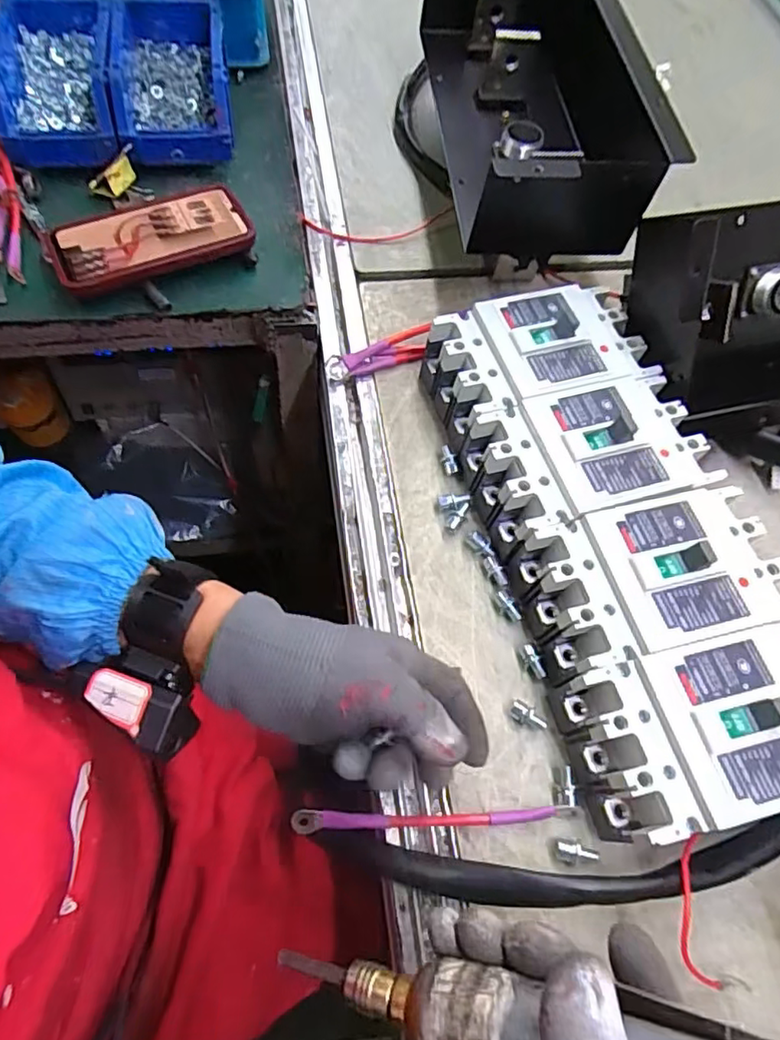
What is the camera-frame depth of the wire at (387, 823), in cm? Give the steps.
Edge pixels: (291, 821), (571, 814)
Actual size parallel to the image plane ≈ 17.1 cm
Size in the image = √((571 − 291)² + (821 − 814)²) = 280 px
Focal length ≈ 590 px
Depth = focal length × actual size / size in the image = 590 × 17.1 / 280 = 36.0 cm
